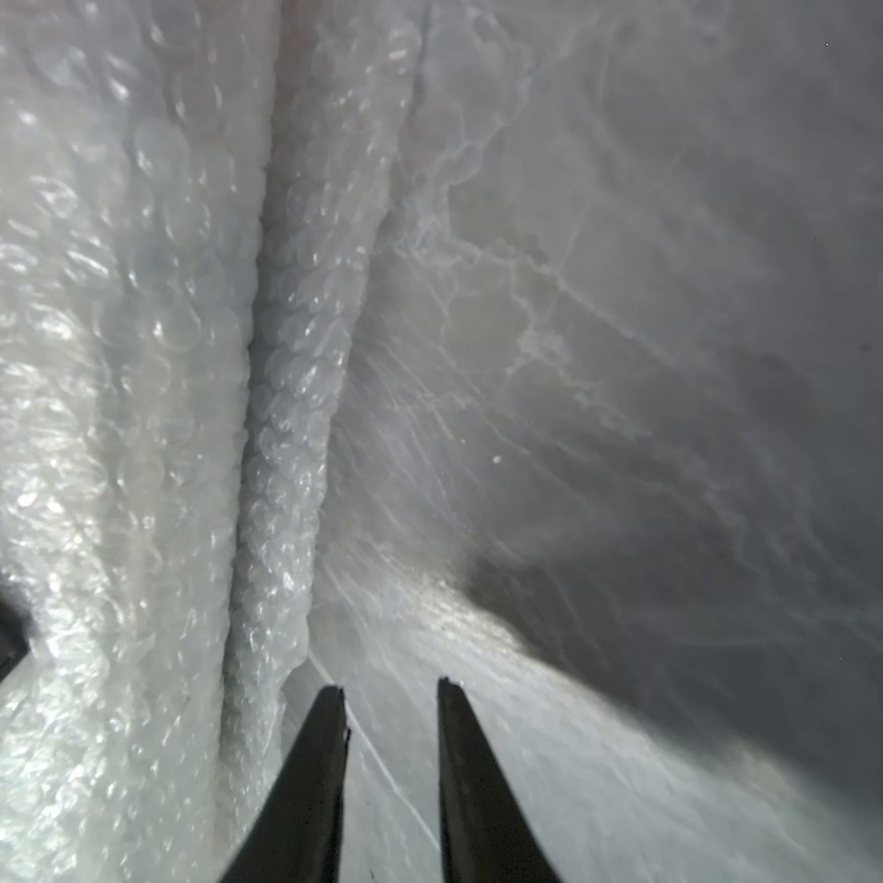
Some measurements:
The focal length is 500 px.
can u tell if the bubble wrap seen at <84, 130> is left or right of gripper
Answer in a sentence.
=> Measured against the claw, the bubble wrap seen at <84, 130> lies left.
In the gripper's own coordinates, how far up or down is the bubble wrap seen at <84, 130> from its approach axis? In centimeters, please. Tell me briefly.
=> The gripper should go 9 centimeters up.
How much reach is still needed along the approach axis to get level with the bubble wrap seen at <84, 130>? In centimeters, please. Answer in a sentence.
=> Projected onto the approach axis, the distance from the fingertips to the bubble wrap seen at <84, 130> comes to 2 centimeters.
